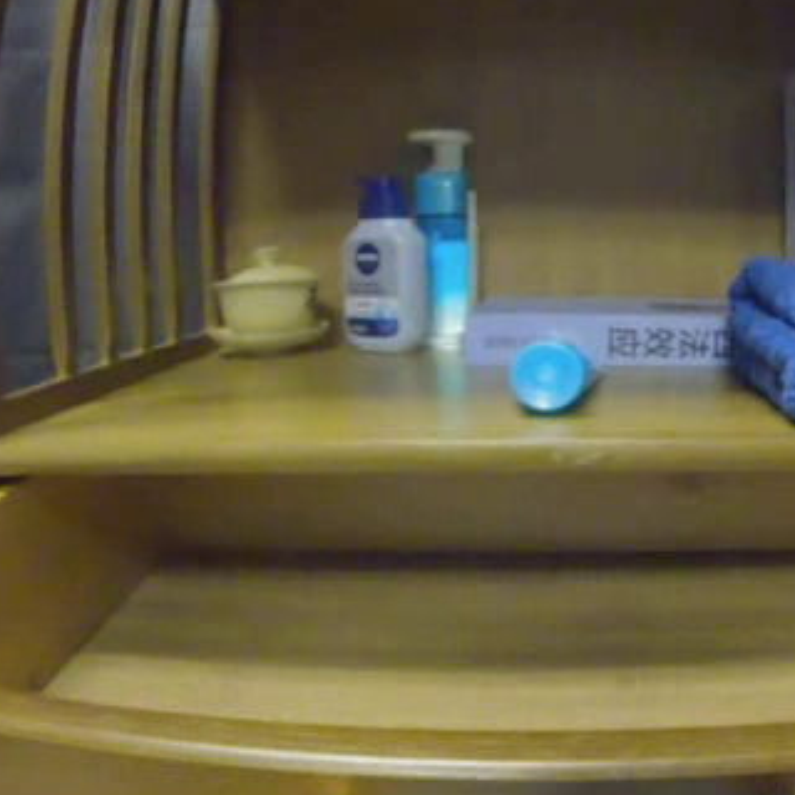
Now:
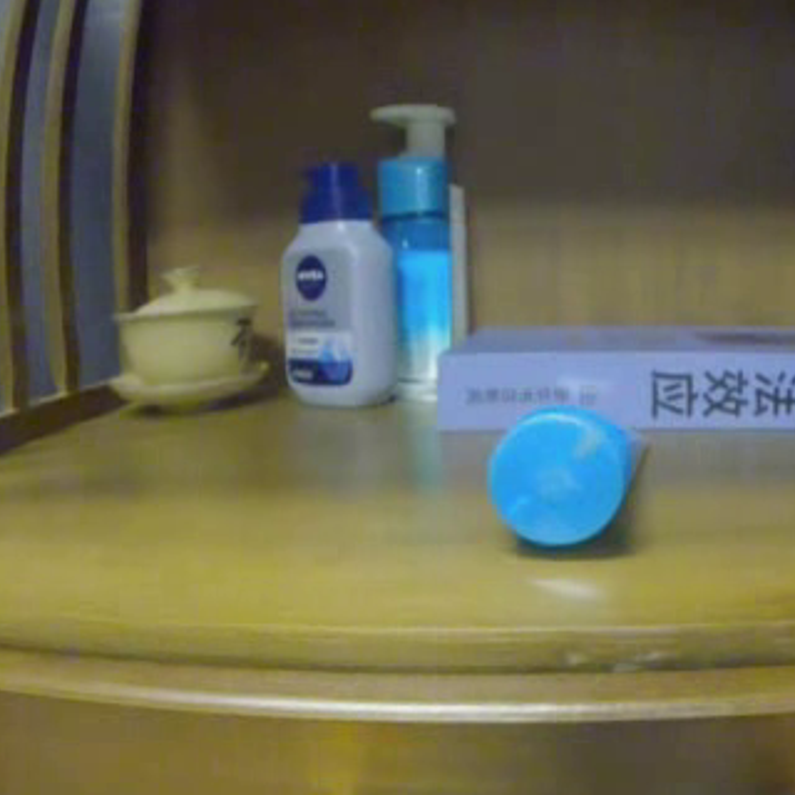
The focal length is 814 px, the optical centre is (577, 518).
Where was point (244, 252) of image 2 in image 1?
[304, 235]
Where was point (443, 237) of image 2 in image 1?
[462, 230]
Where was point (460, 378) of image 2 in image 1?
[476, 331]
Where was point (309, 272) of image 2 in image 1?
[365, 254]
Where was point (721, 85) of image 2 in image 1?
[674, 113]
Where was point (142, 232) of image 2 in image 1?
[222, 218]
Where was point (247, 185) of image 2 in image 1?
[303, 182]
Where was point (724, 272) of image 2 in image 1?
[671, 256]
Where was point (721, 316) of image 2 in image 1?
[668, 290]
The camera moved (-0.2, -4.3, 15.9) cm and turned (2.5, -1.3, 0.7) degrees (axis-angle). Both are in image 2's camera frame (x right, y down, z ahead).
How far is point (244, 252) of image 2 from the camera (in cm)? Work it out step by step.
In image 1: (304, 235)
Lens distortion: too large to triangulate
Depth ~ 44.9 cm
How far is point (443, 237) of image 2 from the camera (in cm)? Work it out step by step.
In image 1: (462, 230)
Lens distortion: too large to triangulate
Depth ~ 39.4 cm
